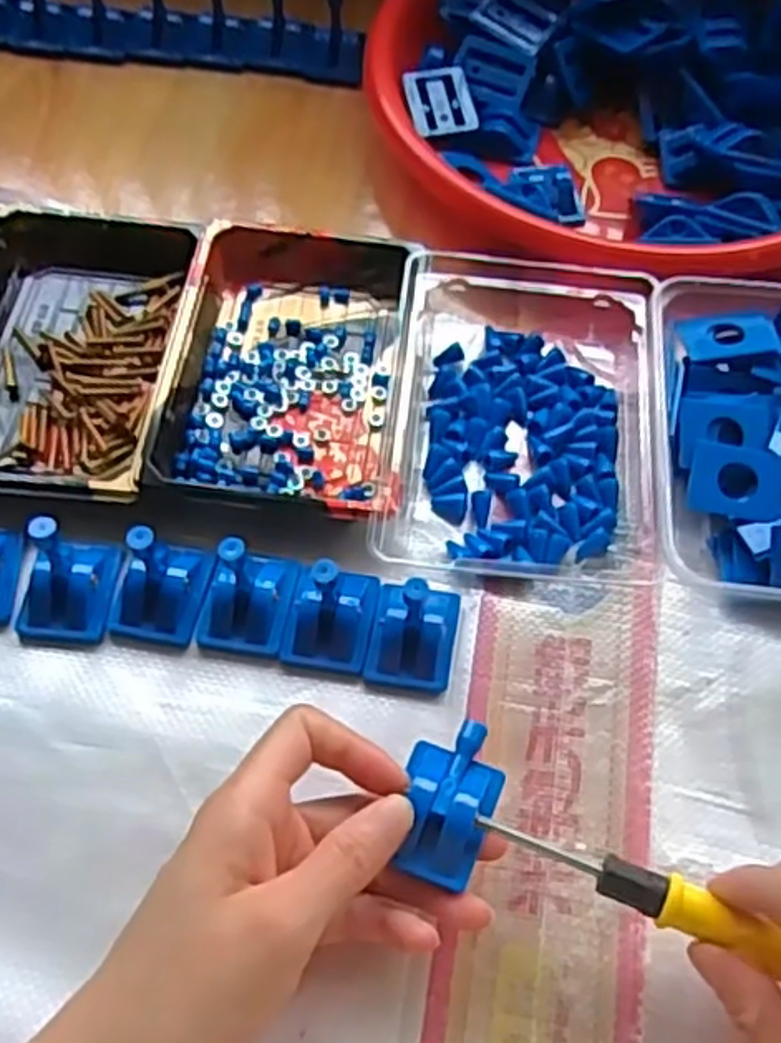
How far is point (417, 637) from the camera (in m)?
0.355
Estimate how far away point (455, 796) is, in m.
0.315
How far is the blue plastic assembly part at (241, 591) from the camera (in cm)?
37.5
